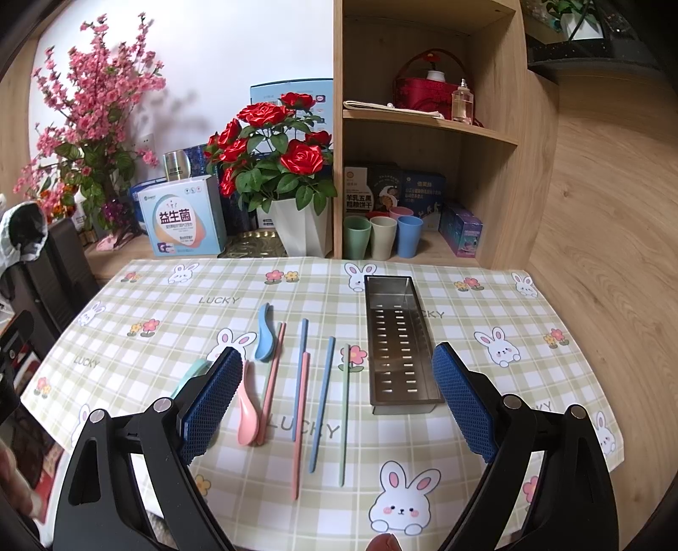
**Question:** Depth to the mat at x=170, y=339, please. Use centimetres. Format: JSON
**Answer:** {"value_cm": 41.1}

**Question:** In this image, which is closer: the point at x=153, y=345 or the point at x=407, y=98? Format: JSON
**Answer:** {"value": "point at x=153, y=345"}

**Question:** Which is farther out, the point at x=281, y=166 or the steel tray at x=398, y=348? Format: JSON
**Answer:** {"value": "point at x=281, y=166"}

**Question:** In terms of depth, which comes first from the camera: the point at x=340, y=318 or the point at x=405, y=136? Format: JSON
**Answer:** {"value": "point at x=340, y=318"}

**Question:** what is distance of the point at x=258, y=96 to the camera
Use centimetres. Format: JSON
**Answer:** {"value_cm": 64.4}

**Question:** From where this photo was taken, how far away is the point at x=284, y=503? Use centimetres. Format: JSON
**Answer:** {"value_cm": 20.9}

